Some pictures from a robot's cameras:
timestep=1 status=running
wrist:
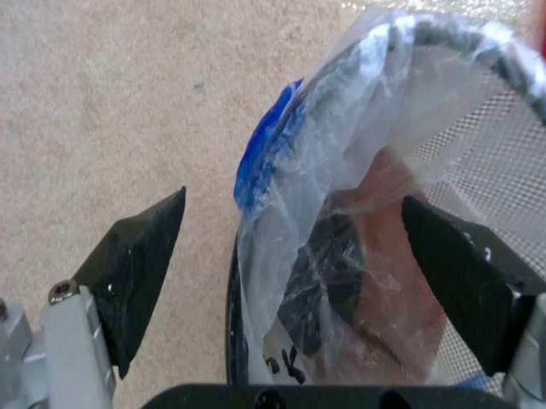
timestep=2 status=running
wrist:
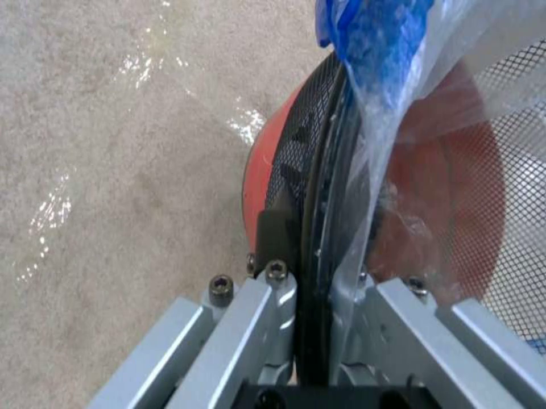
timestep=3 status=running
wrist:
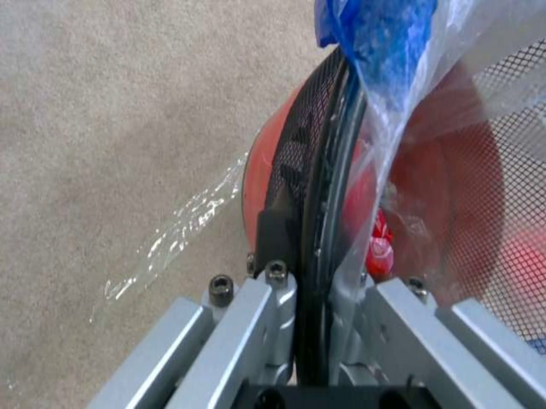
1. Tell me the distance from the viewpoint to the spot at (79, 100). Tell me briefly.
Estimated at 42.5 cm.
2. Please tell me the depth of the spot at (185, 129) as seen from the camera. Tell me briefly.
Maybe 43.6 cm.
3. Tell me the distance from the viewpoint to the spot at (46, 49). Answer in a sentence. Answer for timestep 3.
Its depth is about 43.3 cm.
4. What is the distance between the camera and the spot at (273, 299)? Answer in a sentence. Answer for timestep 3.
The depth is 8.9 cm.
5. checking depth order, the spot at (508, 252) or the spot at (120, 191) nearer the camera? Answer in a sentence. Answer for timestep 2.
The spot at (508, 252) is closer.
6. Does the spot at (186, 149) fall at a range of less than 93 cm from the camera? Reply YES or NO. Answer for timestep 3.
YES
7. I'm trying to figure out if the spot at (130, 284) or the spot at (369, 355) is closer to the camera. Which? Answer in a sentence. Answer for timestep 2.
The spot at (369, 355) is nearer.
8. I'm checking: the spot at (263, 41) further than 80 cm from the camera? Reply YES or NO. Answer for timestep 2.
NO
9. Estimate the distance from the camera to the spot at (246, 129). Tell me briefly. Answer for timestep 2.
Approximately 42.8 cm.
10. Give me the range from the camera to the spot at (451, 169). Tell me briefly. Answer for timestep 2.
20.4 cm.
